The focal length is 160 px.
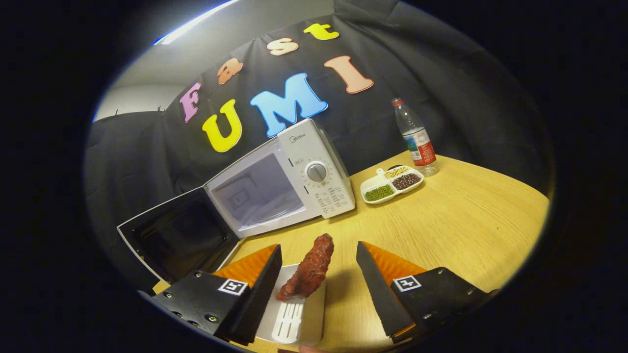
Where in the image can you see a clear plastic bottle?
[415,137]

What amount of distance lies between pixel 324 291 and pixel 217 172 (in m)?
0.974

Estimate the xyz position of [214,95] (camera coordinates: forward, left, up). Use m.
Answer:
(0.733, 0.688, 0.655)

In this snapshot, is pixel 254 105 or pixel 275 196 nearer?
pixel 275 196

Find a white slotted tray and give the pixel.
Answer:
(295, 313)

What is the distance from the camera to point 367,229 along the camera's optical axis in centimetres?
25.9

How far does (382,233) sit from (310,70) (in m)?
0.872

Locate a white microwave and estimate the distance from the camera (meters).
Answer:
(295,181), 0.351 meters

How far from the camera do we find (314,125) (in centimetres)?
29.4

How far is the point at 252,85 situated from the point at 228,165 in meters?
0.559

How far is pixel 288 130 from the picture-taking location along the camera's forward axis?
0.972ft

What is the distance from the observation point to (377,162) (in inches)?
27.98

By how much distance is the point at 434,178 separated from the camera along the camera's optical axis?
0.928ft

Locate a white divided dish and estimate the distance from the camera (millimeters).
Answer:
(391, 185), 343 millimeters

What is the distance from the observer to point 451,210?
184 mm

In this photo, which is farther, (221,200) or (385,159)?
(385,159)

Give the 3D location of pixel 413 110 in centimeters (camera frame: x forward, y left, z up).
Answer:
(59.9, -44.9, 40.0)

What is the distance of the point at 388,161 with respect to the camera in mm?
538

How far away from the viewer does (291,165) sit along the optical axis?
337 mm

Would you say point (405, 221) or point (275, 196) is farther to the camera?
point (275, 196)

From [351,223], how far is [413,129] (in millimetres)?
265
